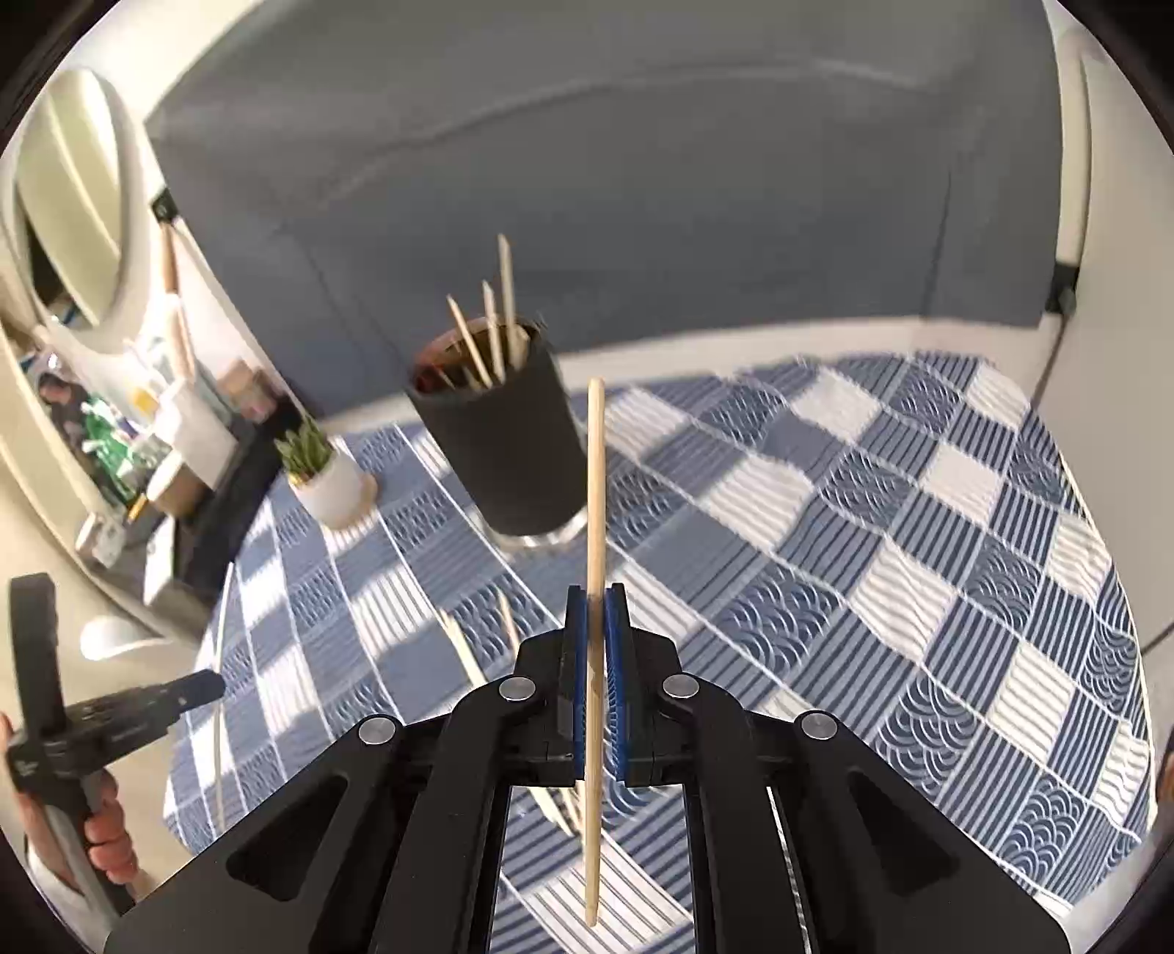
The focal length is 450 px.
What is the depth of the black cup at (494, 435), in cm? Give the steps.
Real span ≈ 9.3 cm
Endpoints: (444, 454), (568, 408)
Apparent span = sqrt((568 - 444)^2 + (454 - 408)^2) = 132 px
Depth = focal length * real span / apparent span = 450 * 9.3 / 132 = 31.7 cm
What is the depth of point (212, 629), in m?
0.402
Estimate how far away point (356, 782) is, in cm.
5.3
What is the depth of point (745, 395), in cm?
42.9
